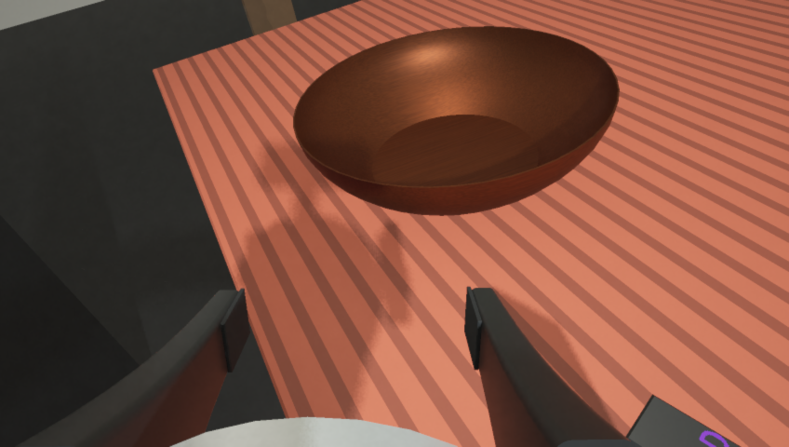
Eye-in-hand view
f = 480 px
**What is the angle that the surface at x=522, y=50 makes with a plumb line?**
24 deg.

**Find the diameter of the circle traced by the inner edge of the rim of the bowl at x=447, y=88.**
25.2cm.

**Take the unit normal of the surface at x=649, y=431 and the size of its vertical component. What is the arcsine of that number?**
90 deg.

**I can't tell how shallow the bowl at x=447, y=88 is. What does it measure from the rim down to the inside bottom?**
6.7cm.

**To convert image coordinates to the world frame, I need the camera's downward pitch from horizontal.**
42 deg.

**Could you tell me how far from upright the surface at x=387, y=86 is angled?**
40 deg.

